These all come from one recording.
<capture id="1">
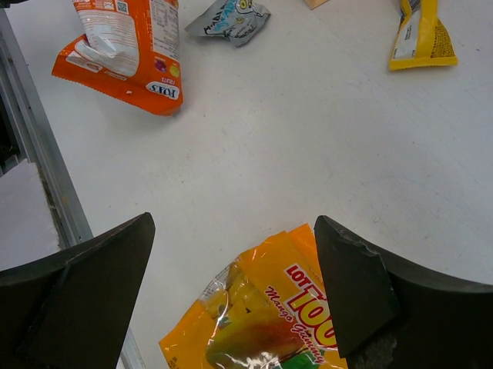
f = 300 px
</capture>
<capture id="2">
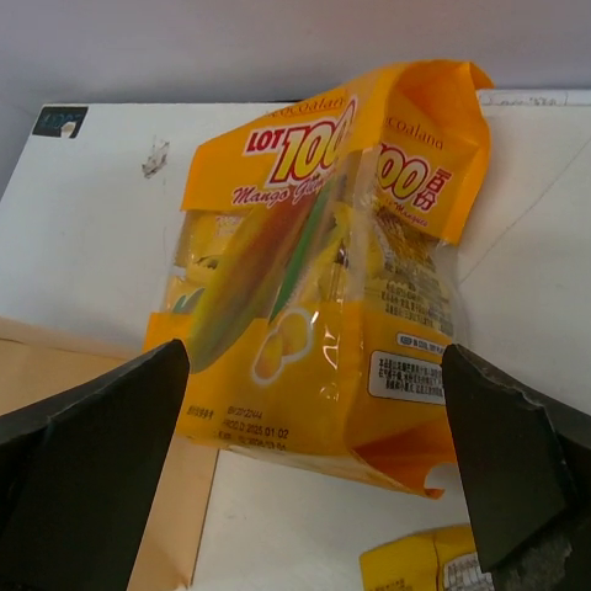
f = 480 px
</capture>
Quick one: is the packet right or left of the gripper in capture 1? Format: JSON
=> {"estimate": "left"}
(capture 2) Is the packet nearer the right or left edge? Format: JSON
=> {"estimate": "right"}
